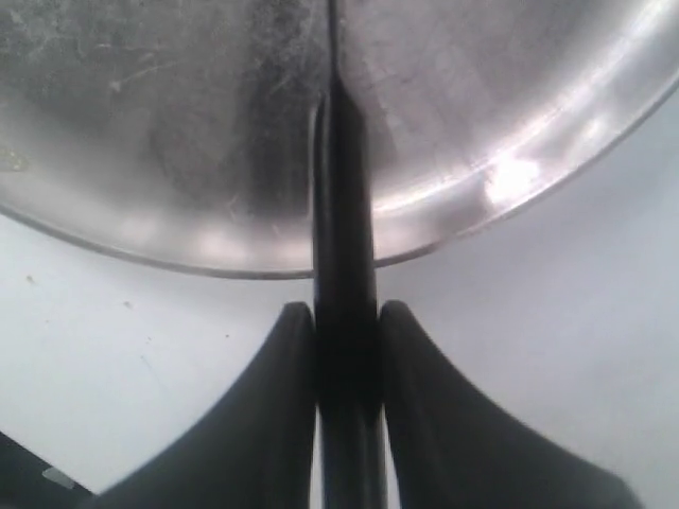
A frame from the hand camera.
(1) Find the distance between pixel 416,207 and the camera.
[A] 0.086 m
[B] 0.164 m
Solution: B
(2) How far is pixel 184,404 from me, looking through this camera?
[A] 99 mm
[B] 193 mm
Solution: B
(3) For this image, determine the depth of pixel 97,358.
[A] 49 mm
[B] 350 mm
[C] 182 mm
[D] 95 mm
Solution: C
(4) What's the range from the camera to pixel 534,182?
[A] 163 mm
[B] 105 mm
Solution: A
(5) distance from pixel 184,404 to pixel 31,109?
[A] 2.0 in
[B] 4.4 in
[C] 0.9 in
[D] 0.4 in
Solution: B
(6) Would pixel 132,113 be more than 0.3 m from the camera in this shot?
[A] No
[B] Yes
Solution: A
